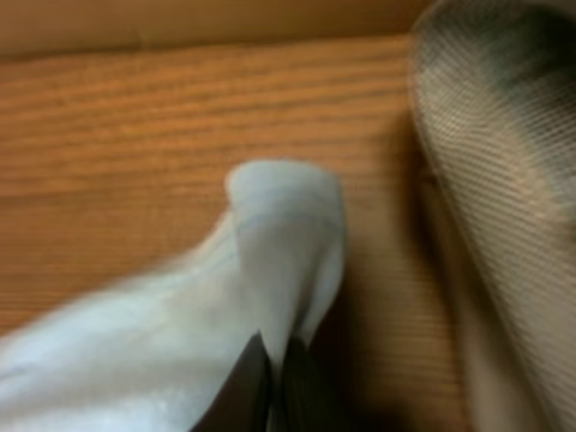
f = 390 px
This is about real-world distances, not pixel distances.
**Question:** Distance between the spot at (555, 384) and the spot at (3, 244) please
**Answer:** Roughly 22.8 cm.

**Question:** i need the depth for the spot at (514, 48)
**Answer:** Roughly 9.7 cm.

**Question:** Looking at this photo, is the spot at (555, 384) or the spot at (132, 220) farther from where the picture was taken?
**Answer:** The spot at (132, 220).

